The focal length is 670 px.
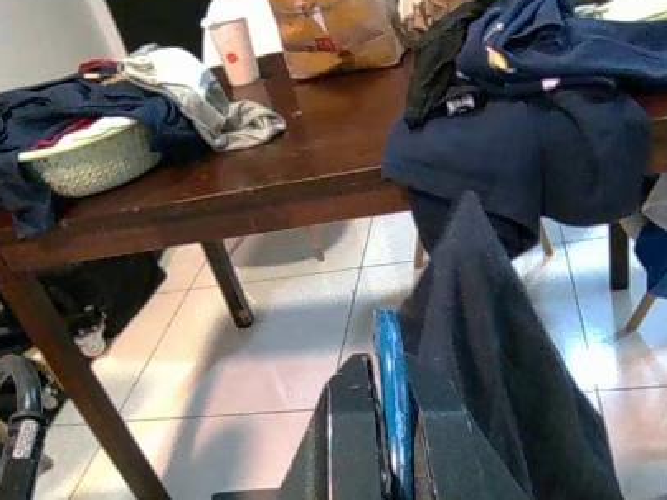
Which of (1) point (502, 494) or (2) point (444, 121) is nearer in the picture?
(1) point (502, 494)

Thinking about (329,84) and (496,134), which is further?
(329,84)

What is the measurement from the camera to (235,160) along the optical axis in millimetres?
927

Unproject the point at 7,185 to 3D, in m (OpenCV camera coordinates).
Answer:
(-0.442, -0.087, 0.900)

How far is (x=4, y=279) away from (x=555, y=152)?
78.0 cm

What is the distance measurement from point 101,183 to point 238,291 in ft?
2.502

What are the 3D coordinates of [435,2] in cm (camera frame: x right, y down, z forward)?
(15.9, -38.9, 106.6)

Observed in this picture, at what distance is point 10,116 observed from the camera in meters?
0.919

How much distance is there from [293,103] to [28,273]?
0.476 metres

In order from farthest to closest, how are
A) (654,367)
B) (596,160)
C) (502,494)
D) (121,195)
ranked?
1. (654,367)
2. (121,195)
3. (596,160)
4. (502,494)

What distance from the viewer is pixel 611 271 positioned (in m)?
1.395

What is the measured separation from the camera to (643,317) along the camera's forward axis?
1.286 meters

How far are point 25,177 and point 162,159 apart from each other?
0.186 m

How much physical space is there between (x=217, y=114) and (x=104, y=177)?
7.00 inches

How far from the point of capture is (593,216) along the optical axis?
0.732 m

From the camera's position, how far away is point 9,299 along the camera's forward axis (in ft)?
3.269

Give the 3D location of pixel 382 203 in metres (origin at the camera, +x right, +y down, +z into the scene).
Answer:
(0.059, -0.056, 0.812)

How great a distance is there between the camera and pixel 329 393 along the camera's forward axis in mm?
89

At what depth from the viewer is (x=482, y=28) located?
80.8 cm

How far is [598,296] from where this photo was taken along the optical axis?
4.635ft

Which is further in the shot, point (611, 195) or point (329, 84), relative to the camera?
point (329, 84)

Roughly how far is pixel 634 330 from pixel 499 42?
0.781 metres

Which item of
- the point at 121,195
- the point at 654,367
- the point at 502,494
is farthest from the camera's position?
the point at 654,367
